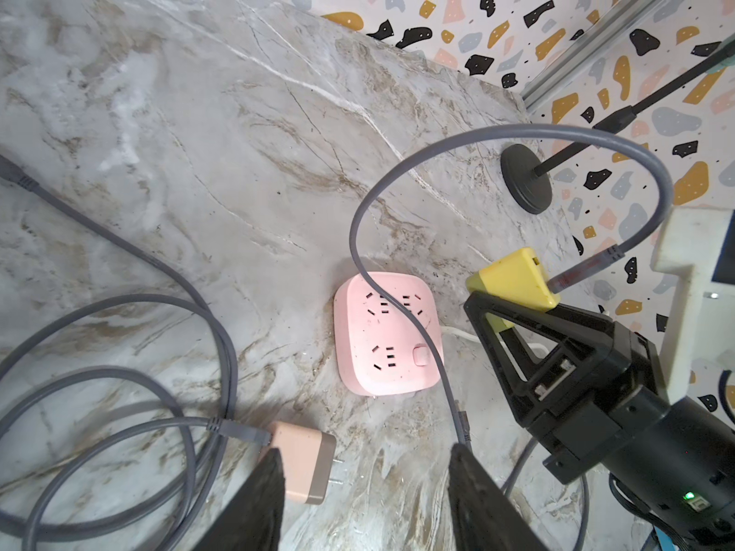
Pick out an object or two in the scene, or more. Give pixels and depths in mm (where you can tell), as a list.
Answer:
- bench (144, 143): 233 mm
- yellow charger (514, 278): 203 mm
- grey cable (407, 161)
- beige charger (302, 460): 198 mm
- pink power strip (385, 334): 257 mm

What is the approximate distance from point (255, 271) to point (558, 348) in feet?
0.70

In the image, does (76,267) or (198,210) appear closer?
(76,267)

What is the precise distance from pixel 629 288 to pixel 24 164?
2.521 ft

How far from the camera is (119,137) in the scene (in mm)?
225

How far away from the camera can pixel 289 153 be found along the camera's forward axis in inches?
11.74

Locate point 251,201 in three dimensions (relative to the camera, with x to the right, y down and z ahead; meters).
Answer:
(-0.098, -0.058, 0.263)

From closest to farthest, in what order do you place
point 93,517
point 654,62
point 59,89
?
point 93,517
point 59,89
point 654,62

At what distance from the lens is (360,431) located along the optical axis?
25.2 centimetres

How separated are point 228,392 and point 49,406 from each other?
90 millimetres

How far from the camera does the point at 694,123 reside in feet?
1.55

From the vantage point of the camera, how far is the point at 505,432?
33.7 centimetres

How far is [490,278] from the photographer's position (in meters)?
0.21

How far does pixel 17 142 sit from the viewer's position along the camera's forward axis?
194 mm

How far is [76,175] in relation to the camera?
204 mm

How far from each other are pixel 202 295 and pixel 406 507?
22.8 centimetres

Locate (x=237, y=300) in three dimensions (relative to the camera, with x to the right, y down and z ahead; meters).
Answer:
(-0.099, 0.018, 0.233)

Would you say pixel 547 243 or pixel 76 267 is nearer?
pixel 76 267
